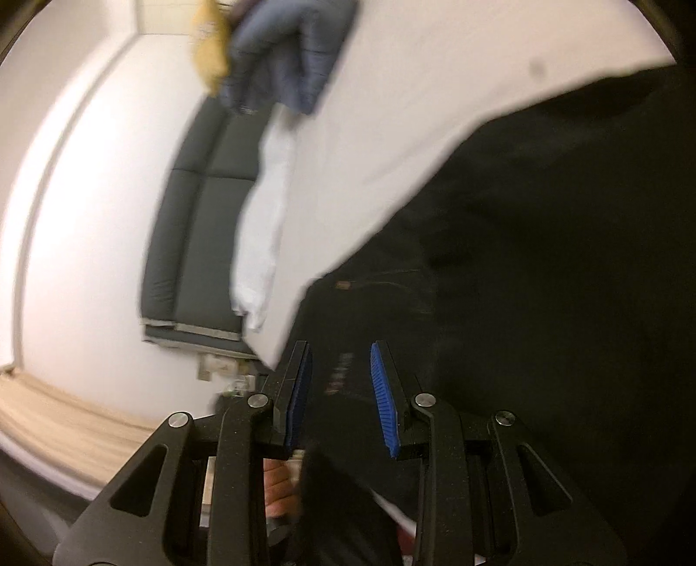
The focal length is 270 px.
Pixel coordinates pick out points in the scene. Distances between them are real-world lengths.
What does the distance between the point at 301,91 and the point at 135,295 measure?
1311mm

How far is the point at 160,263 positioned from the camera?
3.920ft

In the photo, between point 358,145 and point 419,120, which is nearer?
point 419,120

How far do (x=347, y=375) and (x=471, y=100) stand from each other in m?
0.281

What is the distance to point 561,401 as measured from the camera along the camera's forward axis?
0.084 m

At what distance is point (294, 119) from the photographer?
1085 millimetres

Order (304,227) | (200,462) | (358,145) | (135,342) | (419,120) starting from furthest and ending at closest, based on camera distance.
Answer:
1. (135,342)
2. (304,227)
3. (358,145)
4. (419,120)
5. (200,462)

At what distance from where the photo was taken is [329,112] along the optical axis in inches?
24.64

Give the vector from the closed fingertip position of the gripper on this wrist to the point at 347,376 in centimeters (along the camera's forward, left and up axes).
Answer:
(11.3, -0.6, -4.4)

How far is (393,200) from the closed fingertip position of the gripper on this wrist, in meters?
0.233

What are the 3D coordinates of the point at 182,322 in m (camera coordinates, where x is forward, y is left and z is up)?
(1.181, 0.784, -0.164)

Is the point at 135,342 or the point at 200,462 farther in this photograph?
the point at 135,342

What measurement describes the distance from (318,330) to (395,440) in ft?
0.807

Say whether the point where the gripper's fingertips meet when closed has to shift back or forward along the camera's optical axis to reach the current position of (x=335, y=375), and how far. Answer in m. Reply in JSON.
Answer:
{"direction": "forward", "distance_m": 0.129}

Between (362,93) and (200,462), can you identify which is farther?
(362,93)

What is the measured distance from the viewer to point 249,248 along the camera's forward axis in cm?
99.5

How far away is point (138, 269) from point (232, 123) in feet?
3.424

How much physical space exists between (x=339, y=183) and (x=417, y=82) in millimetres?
245

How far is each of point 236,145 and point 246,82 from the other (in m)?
0.630

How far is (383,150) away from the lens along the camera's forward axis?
1.078 feet

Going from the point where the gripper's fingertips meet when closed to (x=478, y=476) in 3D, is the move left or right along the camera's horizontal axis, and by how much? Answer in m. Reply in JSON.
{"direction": "right", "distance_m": 0.038}

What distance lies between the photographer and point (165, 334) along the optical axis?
1.149 m

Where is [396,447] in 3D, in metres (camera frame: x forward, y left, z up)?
(0.067, -0.016, -0.045)

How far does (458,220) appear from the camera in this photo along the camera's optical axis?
0.519 feet

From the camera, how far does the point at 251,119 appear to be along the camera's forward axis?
4.628 feet

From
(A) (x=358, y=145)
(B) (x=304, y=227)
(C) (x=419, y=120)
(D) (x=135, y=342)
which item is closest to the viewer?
(C) (x=419, y=120)

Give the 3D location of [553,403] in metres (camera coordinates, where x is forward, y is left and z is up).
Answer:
(0.087, -0.097, -0.052)
